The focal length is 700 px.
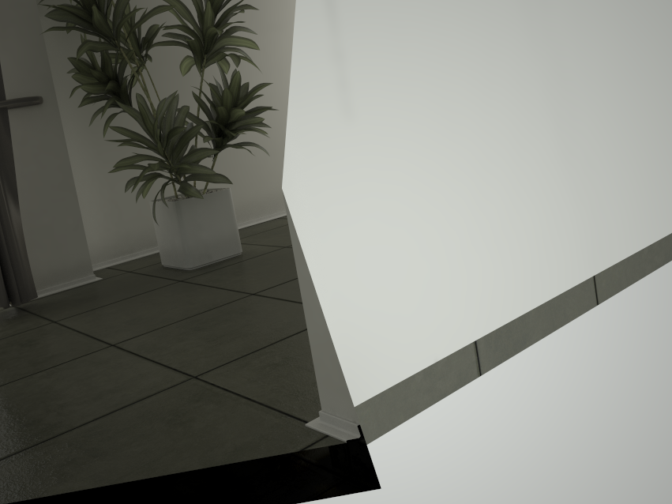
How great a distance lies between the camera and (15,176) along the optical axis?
10.6ft

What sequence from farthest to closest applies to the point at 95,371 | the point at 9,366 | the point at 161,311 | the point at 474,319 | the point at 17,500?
1. the point at 161,311
2. the point at 9,366
3. the point at 95,371
4. the point at 474,319
5. the point at 17,500

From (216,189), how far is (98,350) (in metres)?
1.48

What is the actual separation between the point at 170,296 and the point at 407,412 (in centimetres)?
156

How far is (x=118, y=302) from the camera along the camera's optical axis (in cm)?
309

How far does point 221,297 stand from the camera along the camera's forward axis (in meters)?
2.86

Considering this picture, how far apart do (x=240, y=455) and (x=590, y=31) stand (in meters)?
1.70

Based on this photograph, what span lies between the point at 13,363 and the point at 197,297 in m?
0.74

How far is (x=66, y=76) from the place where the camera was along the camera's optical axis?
379cm

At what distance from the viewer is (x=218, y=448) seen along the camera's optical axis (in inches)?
61.5

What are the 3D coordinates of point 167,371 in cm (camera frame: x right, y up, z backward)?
(-49, -35, -210)

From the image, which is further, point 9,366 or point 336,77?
point 9,366

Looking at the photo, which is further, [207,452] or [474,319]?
[474,319]

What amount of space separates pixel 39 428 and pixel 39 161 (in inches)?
77.6

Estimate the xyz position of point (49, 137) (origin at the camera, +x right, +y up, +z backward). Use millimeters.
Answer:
(-1442, 576, -3472)

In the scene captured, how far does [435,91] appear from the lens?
1.77 meters

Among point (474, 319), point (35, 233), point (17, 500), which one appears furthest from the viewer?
point (35, 233)

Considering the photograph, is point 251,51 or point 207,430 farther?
point 251,51

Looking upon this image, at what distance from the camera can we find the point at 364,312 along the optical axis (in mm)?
1648

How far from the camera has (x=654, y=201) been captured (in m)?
2.54

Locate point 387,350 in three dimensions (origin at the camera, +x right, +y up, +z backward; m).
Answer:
(0.12, -0.23, -1.70)

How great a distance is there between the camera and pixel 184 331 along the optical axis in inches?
97.5

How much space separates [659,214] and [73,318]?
7.71 ft
